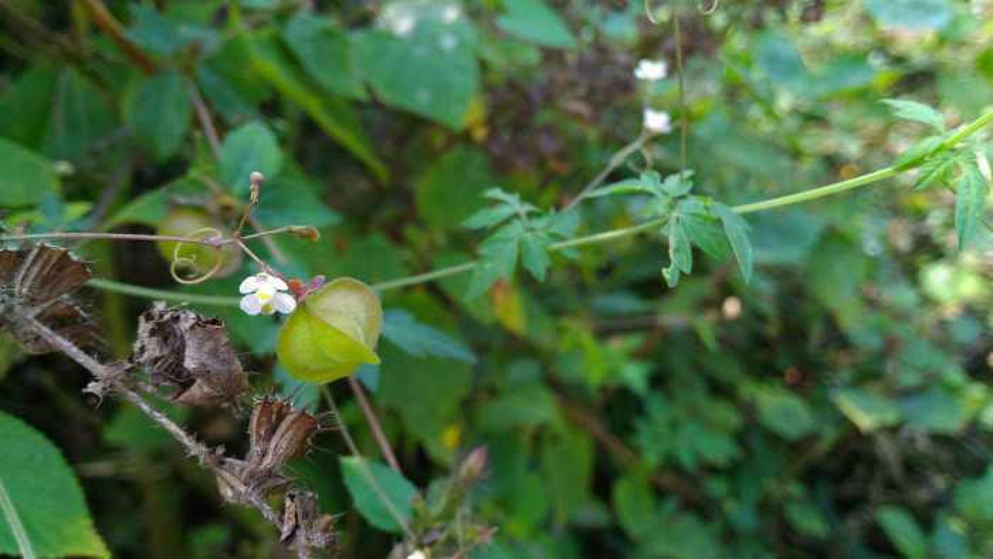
hey which is further back, the thin green stem at (x=816, y=192) or the curled dry leaf at (x=187, y=356)
A: the curled dry leaf
B: the thin green stem
Answer:
B
Grasp planning: width of the curled dry leaf at (x=187, y=356)? Roughly is fine.
Answer:
21 mm
In the real world, how wide is the green balloon seed pod at (x=332, y=332)?
A: 55 mm
B: 29 mm
Answer:
B
Measure the straight-line distance from the green balloon seed pod at (x=332, y=332) to the curled dry leaf at (x=187, y=356).
A: 105 mm
B: 34 mm
C: 49 mm
D: 72 mm
Answer:
B
